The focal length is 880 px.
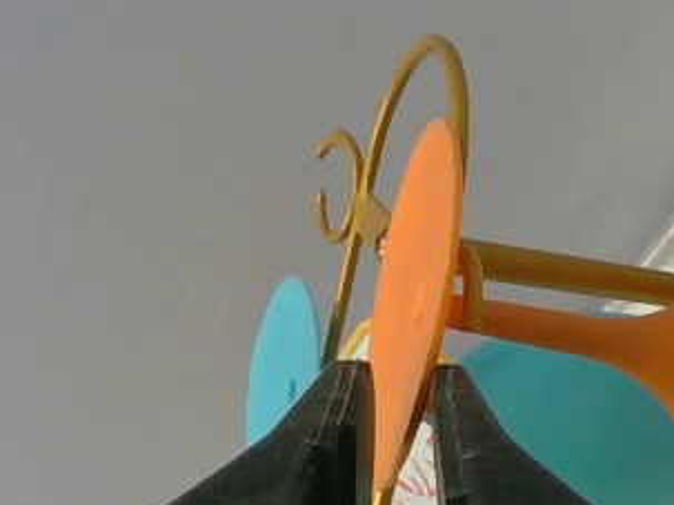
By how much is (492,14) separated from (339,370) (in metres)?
0.392

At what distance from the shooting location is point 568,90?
531mm

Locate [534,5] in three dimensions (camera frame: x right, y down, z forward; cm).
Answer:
(11.2, -13.9, 48.6)

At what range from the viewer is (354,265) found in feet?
0.893

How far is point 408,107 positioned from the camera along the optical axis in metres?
0.528

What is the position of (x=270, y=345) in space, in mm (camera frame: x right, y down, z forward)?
(-22, 32, 306)

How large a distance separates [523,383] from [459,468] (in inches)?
8.25

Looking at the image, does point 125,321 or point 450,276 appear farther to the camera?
point 125,321

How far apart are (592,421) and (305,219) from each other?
318 mm

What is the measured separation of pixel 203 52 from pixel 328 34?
68mm

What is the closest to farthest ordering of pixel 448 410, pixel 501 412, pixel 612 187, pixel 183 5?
pixel 448 410
pixel 501 412
pixel 183 5
pixel 612 187

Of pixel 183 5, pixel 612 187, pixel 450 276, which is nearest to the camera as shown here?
pixel 450 276

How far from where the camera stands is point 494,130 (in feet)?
1.791

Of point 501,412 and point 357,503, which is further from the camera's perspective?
point 501,412

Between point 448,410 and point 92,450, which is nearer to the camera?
point 448,410

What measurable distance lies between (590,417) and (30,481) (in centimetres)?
59.5

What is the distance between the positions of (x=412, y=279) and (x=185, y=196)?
1.310 ft

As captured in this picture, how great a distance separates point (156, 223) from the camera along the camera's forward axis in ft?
1.851

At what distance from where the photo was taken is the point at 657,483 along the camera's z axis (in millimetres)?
301

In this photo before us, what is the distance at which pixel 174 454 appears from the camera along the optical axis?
75.7 cm

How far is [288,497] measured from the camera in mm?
88

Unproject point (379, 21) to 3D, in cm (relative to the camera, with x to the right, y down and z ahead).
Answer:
(2.4, -12.7, 48.2)

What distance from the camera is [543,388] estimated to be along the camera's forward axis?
29.4cm
